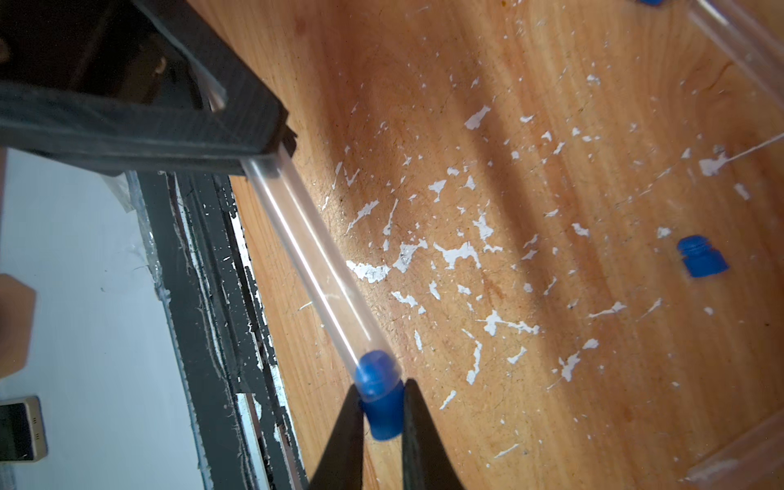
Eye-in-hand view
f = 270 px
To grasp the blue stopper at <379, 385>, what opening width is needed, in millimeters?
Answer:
Best guess: 13 millimeters.
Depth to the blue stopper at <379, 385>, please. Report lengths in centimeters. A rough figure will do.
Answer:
8 centimeters or so.
